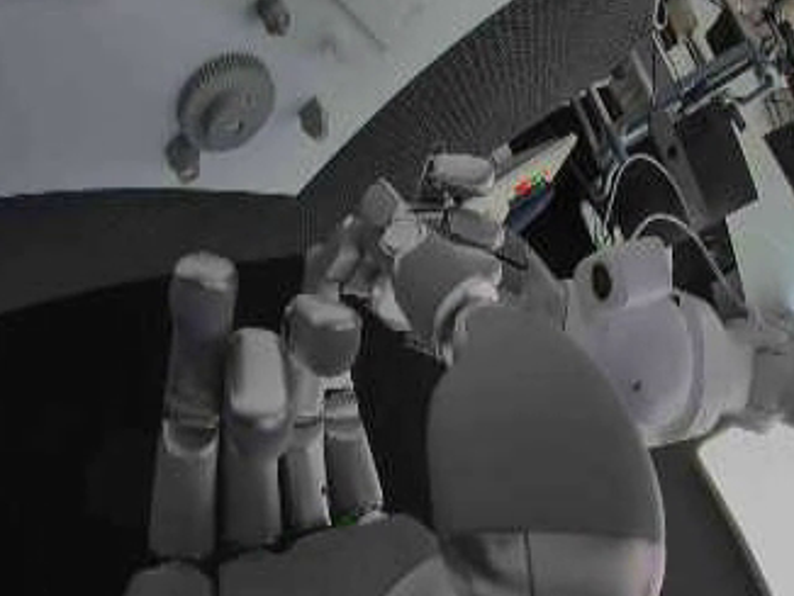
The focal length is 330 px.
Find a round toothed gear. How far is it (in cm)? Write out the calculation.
Position in the image: (225, 100)
Edge pixels: (226, 54), (226, 149)
Size in the image = 149 - 54 = 95 px
Actual size ≈ 4.7 cm
Depth = focal length × actual size / size in the image = 330 × 4.7 / 95 = 16.3 cm
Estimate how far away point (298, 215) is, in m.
0.398
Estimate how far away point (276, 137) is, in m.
0.235
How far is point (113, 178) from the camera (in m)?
0.158
